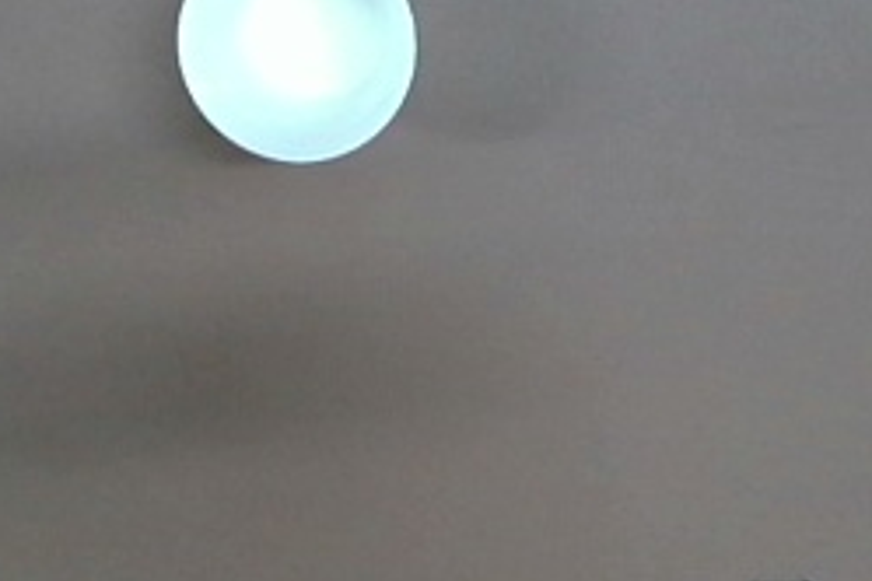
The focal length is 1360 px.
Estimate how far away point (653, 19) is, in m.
0.51
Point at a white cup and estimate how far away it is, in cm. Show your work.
Location: (295, 36)
Edges: (180, 43), (414, 43)
Apparent size = 414 - 180 = 234 px
Real size ≈ 7.6 cm
Distance = focal length × real size / apparent size = 1360 × 7.6 / 234 = 44.2 cm
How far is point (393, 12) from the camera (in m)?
0.44
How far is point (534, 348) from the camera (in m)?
0.53
